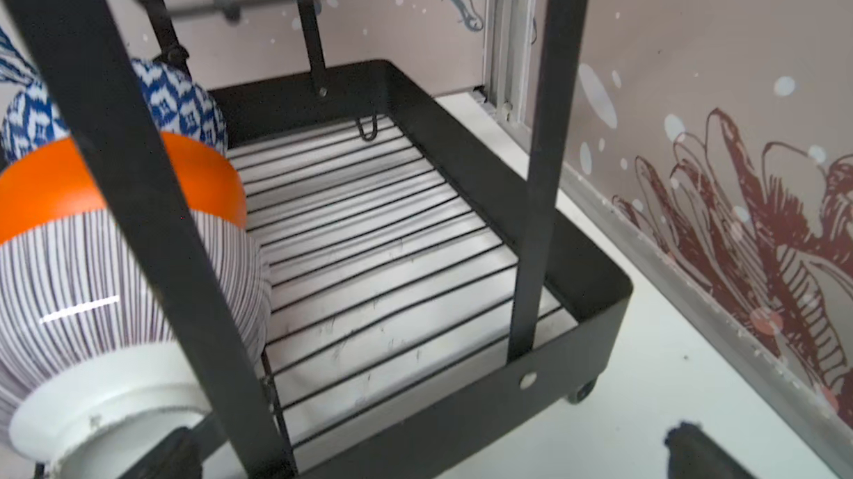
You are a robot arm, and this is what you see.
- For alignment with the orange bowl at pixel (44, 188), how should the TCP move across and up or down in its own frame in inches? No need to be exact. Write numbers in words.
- six inches to the left, zero inches up
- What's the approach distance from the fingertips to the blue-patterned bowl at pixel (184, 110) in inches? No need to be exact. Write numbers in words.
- eight inches
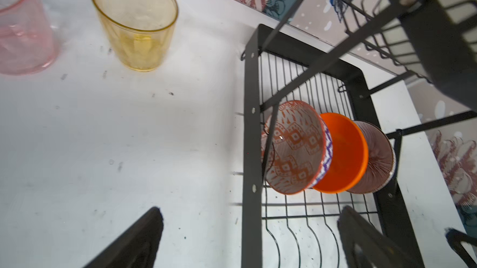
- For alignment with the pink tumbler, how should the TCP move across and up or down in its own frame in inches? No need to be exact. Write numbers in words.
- nine inches to the left, two inches up
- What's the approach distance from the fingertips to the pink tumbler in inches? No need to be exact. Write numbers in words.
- five inches
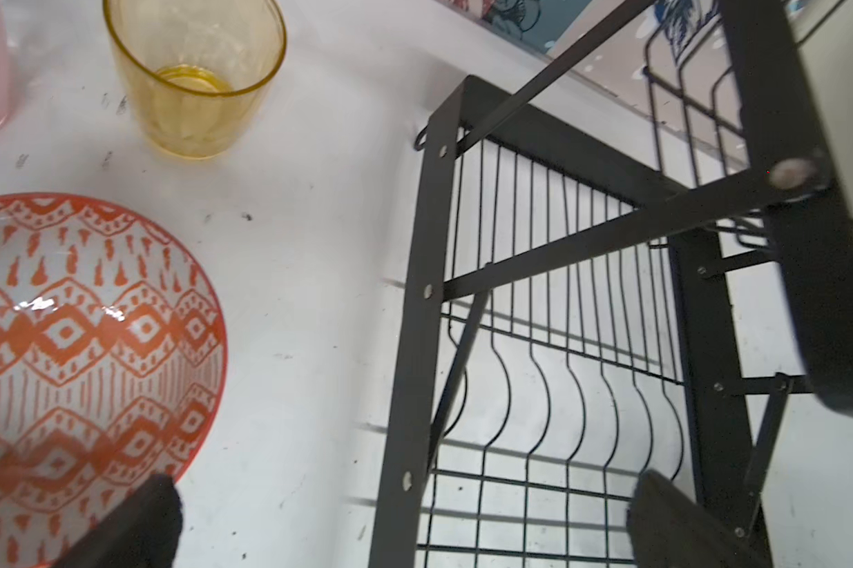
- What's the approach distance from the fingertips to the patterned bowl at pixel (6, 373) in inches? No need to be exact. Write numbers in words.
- three inches
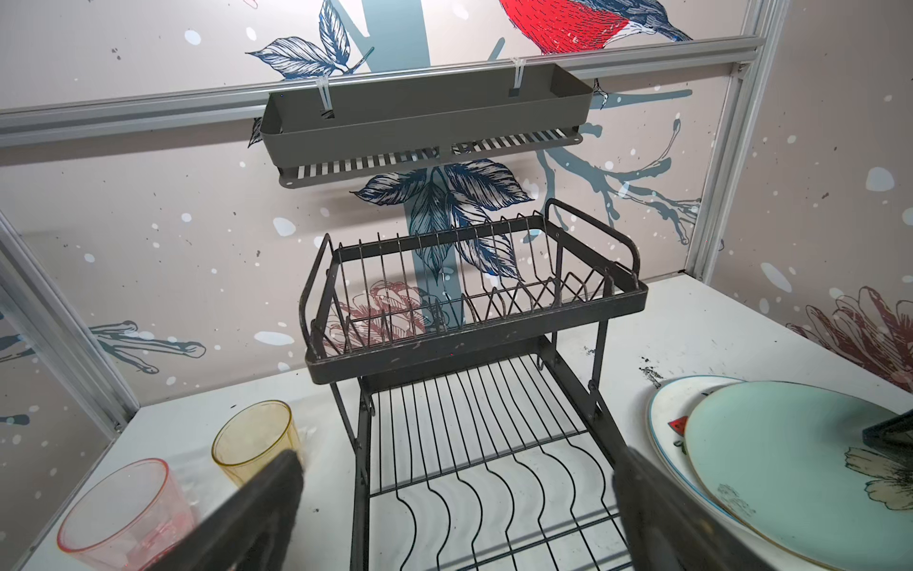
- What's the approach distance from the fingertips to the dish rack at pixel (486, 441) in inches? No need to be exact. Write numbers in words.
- nine inches
